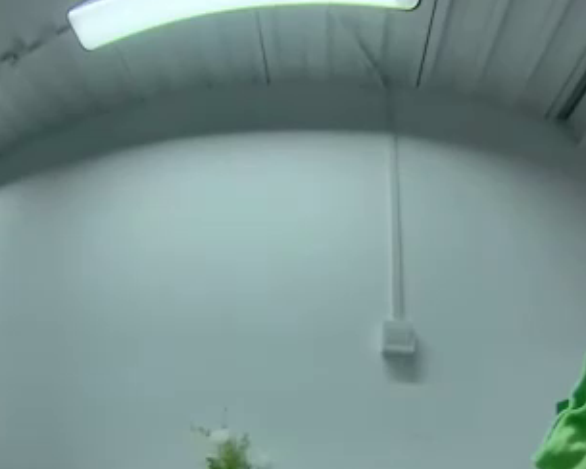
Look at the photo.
<question>Between pixel (462, 104) and pixel (364, 325), what's closest to the camera?</question>
<answer>pixel (364, 325)</answer>
<question>Is pixel (448, 283) further away from the camera than pixel (231, 91)? (yes/no)</question>
<answer>No.</answer>
<question>Give me the range from the camera to pixel (244, 100). (Unit: feet)</question>
<answer>4.7</answer>
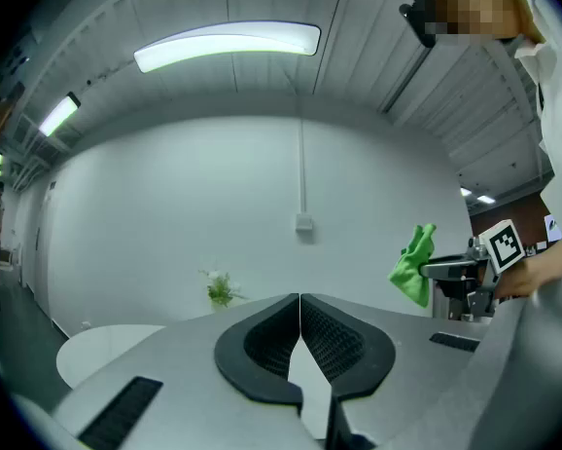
<question>Between pixel (327, 172) and the cloth @ (409, 265), what's closest to the camera?</question>
<answer>cloth @ (409, 265)</answer>
<question>Give me the range from the camera to pixel (193, 282). (Unit: feet)</question>
<answer>2.4</answer>
